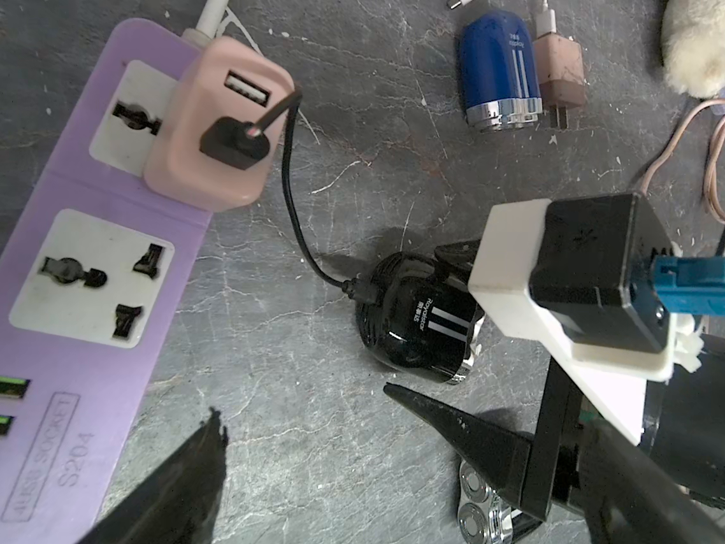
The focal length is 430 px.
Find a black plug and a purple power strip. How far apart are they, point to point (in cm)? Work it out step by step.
Black plug: pixel (233, 140), depth ≈ 11.0 cm
Purple power strip: pixel (50, 464), depth ≈ 12.3 cm
Offset across the image ≈ 10.3 cm
Depth offset = 12.3 - 11.0 = 1.3 cm
Total distance = √(offset across the image² + depth offset²) = √(10.3² + 1.3²) = 10.4 cm
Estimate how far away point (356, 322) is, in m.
0.223
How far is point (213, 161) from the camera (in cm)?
11.2
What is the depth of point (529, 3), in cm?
32.9
